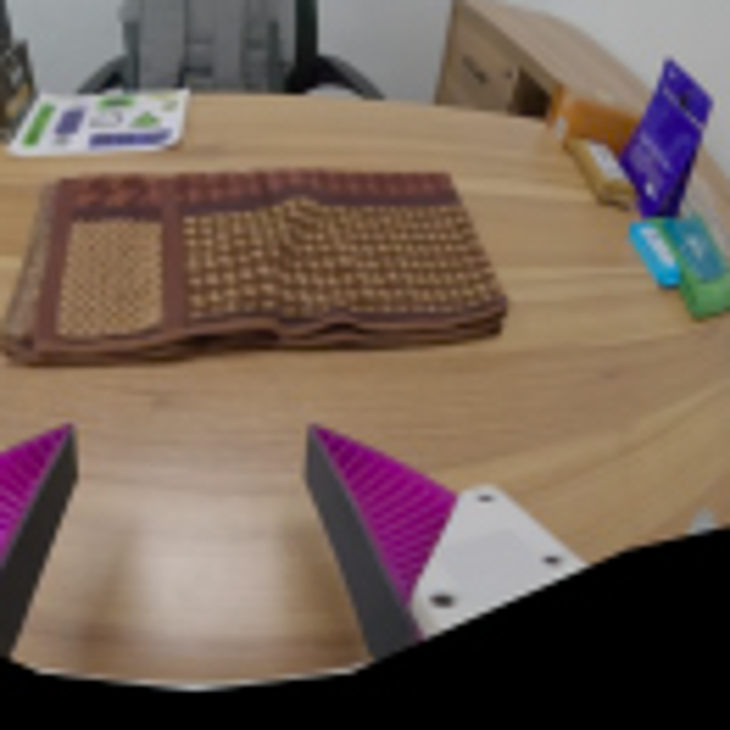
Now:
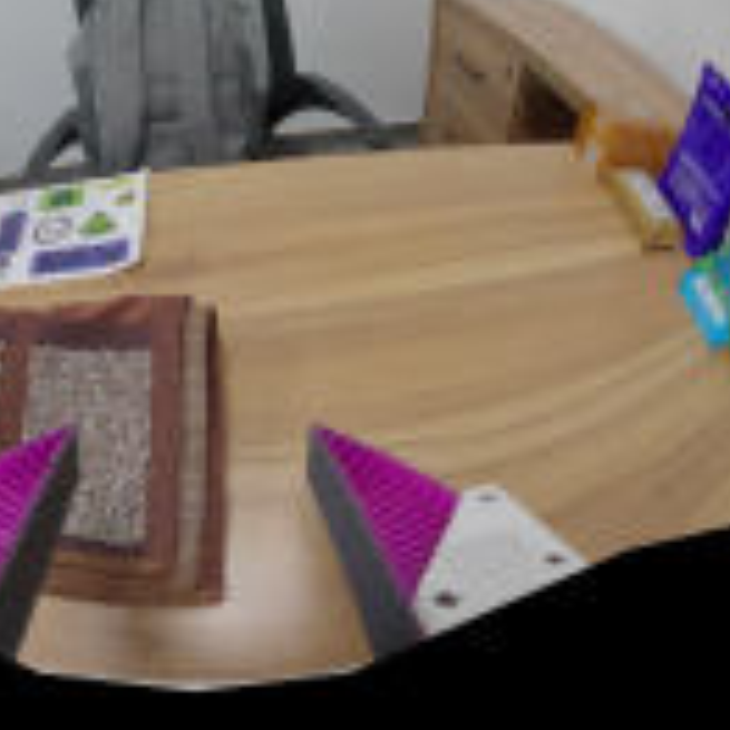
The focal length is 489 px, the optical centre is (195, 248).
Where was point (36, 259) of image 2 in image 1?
[92, 138]
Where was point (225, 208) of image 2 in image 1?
[248, 120]
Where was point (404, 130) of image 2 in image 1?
hidden
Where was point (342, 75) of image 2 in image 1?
[362, 71]
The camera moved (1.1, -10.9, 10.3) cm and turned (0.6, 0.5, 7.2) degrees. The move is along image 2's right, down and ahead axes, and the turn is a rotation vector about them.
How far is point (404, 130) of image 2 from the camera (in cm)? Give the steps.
In image 1: hidden, so can't triangulate
Depth by eye ≈ 172.2 cm
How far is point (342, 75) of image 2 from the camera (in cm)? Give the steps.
In image 1: (362, 71)
Lens distortion: too large to triangulate
Depth by eye ≈ 157.5 cm
